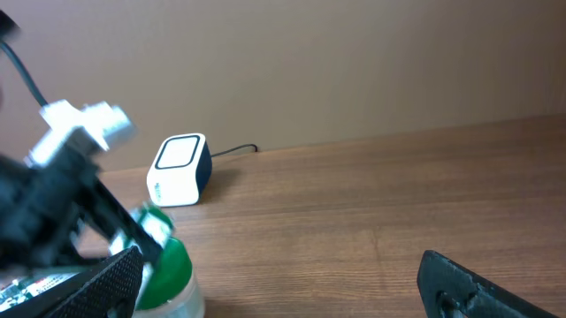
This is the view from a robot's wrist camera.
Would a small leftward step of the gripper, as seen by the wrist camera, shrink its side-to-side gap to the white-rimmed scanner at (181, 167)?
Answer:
yes
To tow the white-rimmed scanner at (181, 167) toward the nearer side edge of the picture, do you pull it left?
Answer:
yes
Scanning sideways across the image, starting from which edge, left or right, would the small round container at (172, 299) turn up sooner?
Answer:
left
